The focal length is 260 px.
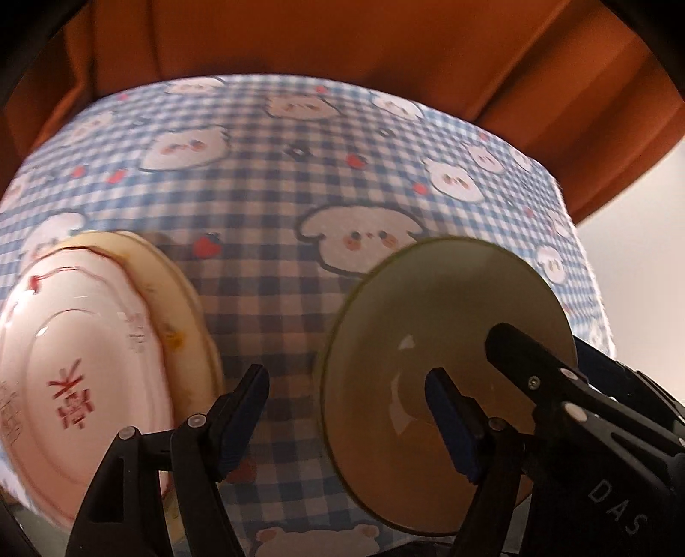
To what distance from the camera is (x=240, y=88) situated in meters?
0.266

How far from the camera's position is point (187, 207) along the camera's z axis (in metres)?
0.182

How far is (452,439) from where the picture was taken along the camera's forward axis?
0.256 feet

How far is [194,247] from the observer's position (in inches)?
6.78

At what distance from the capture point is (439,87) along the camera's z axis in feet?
1.111

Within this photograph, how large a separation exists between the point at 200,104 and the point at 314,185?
218mm

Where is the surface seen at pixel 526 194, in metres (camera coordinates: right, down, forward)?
(0.354, -0.206, 0.397)

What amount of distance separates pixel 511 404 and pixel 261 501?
163mm

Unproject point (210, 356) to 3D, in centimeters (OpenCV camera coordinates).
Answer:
(-6.6, 2.8, 11.6)

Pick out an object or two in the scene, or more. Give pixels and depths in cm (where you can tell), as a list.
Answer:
- bowl (457, 307)
- bare cloth (274, 266): 18.7 cm

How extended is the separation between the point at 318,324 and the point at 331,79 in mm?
411

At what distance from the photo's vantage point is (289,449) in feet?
0.477

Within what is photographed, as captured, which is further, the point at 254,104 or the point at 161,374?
the point at 254,104

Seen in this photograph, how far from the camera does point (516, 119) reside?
0.388 m

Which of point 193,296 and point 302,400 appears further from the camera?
point 302,400

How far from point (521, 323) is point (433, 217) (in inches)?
7.10

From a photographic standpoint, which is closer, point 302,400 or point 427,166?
point 302,400

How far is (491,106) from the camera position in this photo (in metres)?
0.378
